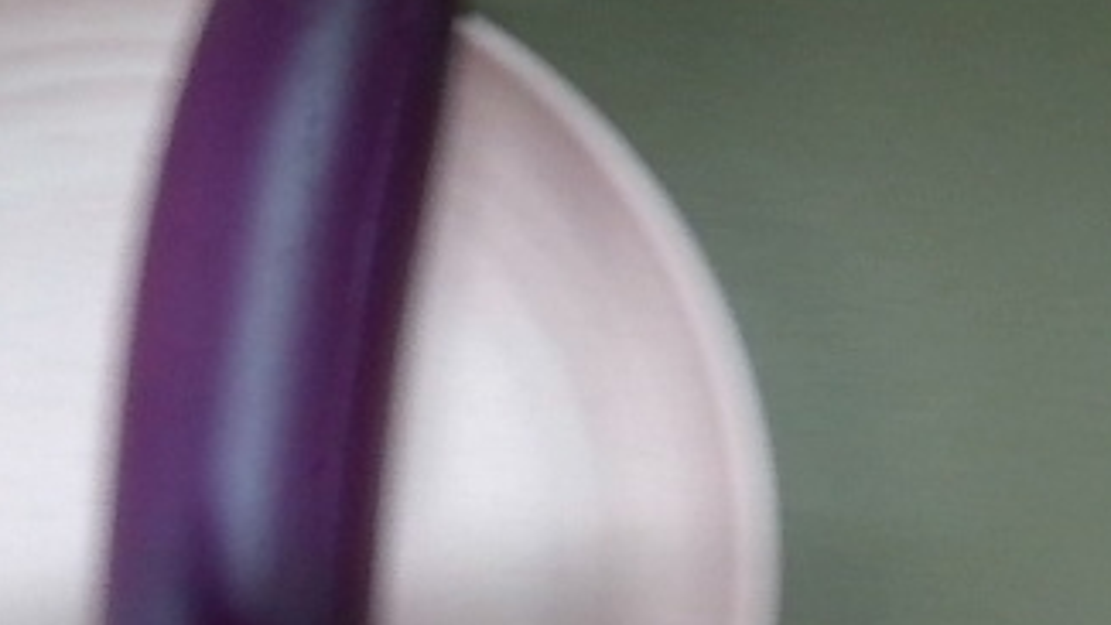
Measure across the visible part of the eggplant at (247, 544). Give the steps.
Physical size ≈ 3.8 cm
Opposite edges: (110, 532), (375, 556)
Size in pixels = √((375 - 110)² + (556 - 532)²) = 266 px
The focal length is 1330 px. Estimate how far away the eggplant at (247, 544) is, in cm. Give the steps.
Distance = focal length × physical size / size in pixels = 1330 × 3.8 / 266 = 19.0 cm
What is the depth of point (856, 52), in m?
0.245
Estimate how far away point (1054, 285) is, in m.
0.247
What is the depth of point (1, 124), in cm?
21.6
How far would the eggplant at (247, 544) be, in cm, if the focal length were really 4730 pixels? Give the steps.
Distance = focal length × physical size / size in pixels = 4730 × 3.8 / 266 = 67.6 cm
